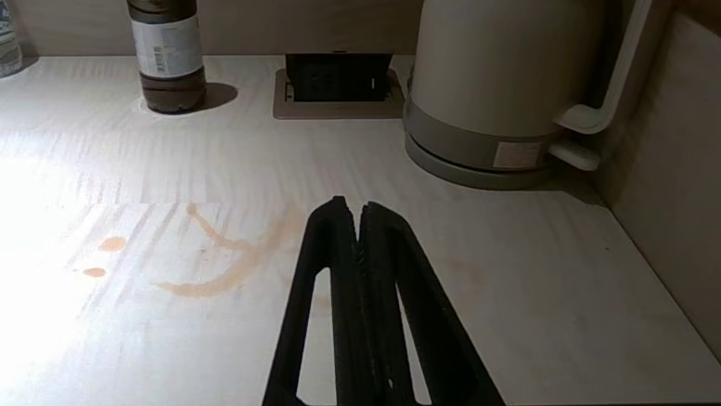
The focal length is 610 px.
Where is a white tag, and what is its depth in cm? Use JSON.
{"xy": [169, 56], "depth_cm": 56.8}
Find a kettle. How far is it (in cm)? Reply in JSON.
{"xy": [511, 23], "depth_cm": 42.1}
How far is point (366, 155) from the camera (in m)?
0.54
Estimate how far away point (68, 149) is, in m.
0.55
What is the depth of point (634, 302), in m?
0.40
